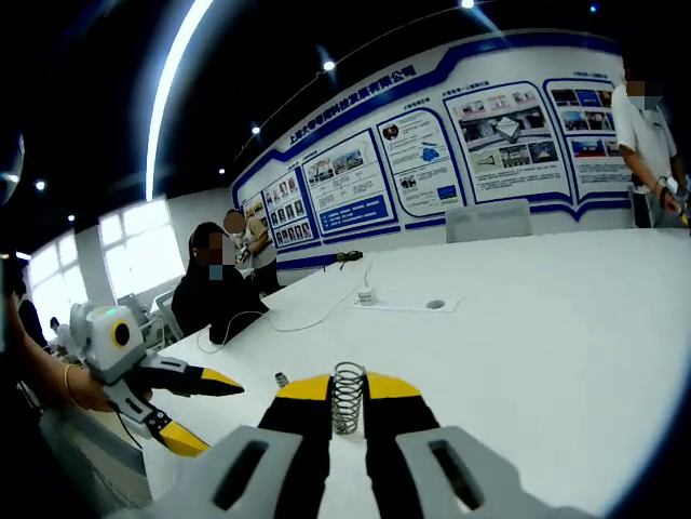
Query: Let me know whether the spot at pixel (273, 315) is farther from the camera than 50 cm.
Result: yes
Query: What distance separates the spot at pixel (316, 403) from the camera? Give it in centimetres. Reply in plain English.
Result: The spot at pixel (316, 403) sits 7.3 cm from the camera.
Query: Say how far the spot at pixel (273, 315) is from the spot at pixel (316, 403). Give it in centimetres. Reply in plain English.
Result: Straight-line distance, the spot at pixel (273, 315) to the spot at pixel (316, 403): 63.1 cm.
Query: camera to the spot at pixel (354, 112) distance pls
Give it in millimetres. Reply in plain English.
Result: Along the camera's viewing axis, the spot at pixel (354, 112) is 2126 mm out.
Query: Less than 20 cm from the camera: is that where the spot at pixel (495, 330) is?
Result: no
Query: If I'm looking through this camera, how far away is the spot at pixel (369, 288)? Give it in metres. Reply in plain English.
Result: From the lens, the spot at pixel (369, 288) is about 0.550 m away.
